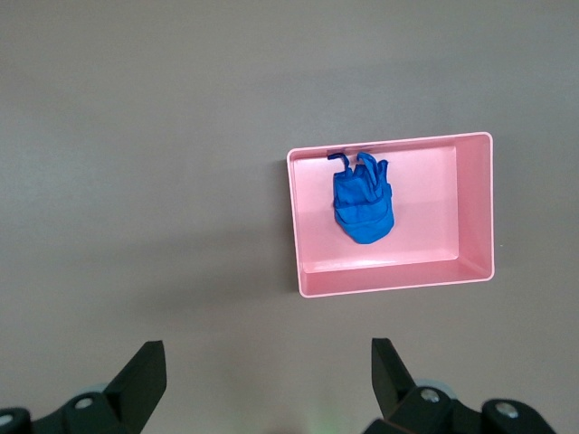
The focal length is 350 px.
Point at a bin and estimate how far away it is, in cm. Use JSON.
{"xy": [390, 279], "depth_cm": 60.3}
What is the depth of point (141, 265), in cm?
66.4
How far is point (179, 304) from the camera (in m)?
0.675
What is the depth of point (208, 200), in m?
0.646
